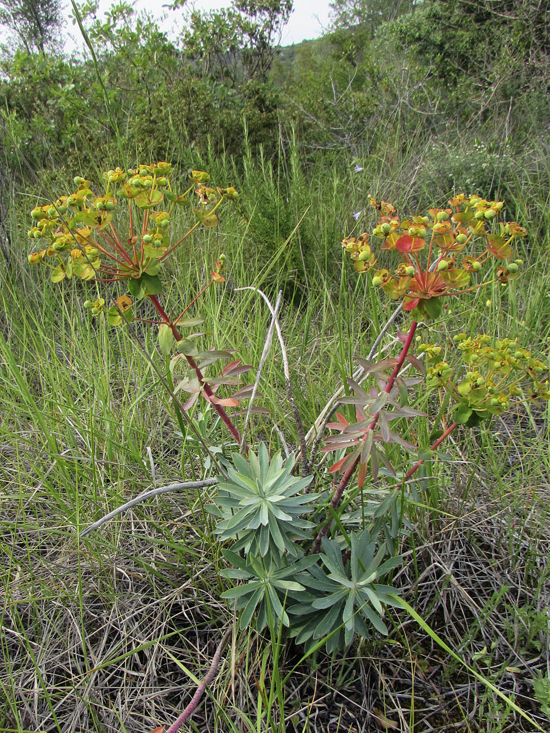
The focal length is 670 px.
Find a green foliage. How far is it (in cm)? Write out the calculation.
Pixel: (344, 594)
Edge pixels: (307, 645), (376, 542)
Apparent size = √((376 - 307)² + (645 - 542)²) = 124 px
Physical size ≈ 12.9 cm
Distance from the camera = focal length · physical size / apparent size = 670 · 12.9 / 124 = 69.7 cm
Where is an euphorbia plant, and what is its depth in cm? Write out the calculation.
Pixel: (422, 293)
Edge pixels: (317, 548), (472, 196)
Apparent size = √((472 - 317)² + (548 - 196)²) = 385 px
Physical size ≈ 36.8 cm
Distance from the camera = focal length · physical size / apparent size = 670 · 36.8 / 385 = 64.0 cm
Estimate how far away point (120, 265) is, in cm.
66.5
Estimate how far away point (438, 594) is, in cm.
80.0
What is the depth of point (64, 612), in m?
0.82
